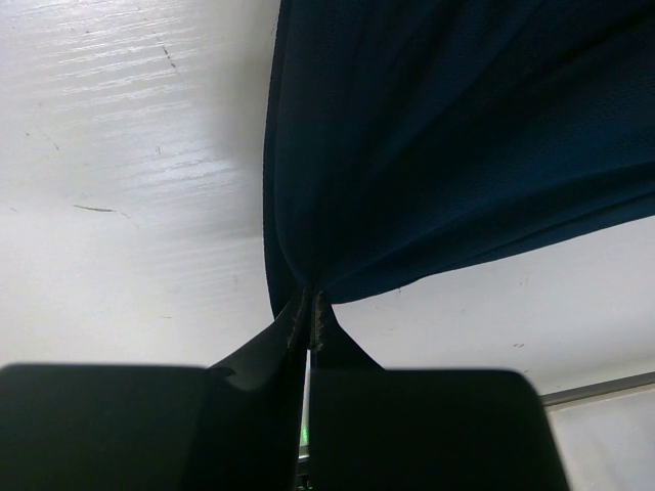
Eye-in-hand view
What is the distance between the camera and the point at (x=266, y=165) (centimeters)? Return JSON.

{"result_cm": 15.5}

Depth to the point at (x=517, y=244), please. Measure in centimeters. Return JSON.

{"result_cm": 19.4}

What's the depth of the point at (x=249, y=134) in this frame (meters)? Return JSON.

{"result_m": 0.149}

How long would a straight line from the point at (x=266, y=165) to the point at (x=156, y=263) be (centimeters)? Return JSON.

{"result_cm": 7.1}

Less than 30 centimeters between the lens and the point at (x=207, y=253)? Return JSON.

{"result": true}

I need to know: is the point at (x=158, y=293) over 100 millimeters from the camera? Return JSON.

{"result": true}

